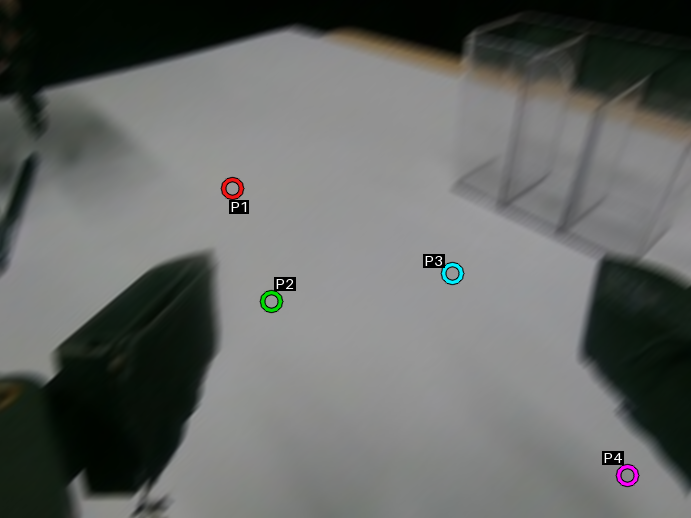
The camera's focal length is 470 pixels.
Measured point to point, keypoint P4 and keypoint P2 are 0.18m apart.
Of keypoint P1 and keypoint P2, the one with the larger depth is keypoint P1.
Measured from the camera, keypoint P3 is 0.26m away.
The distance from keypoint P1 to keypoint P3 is 0.17m.
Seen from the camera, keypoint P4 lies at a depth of 0.17m.
